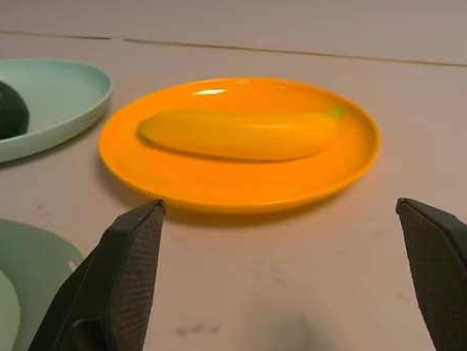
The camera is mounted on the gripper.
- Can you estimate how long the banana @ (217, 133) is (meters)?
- Estimated 0.137 meters.
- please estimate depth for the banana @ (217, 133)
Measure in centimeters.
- 28.5 centimeters.
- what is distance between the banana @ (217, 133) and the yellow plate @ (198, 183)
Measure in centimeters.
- About 4.7 centimeters apart.
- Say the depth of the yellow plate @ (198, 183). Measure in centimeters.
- That's 25.6 centimeters.
